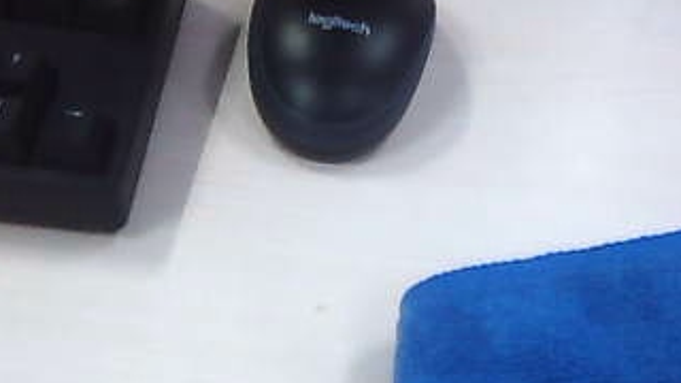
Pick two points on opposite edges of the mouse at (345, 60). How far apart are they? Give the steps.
Real size ≈ 5.7 cm
Edge pixels: (249, 37), (418, 79)
Size in pixels = sqrt((418 - 249)^2 + (79 - 37)^2) = 174 px
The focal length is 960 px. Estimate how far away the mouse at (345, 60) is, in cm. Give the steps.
Distance from the camera = focal length * real size / size in pixels = 960 * 5.7 / 174 = 31.4 cm
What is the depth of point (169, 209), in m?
0.29
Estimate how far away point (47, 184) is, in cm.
25.5
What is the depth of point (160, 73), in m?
0.31
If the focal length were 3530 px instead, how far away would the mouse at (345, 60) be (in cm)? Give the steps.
Distance from the camera = focal length * real size / size in pixels = 3530 * 5.7 / 174 = 115.6 cm
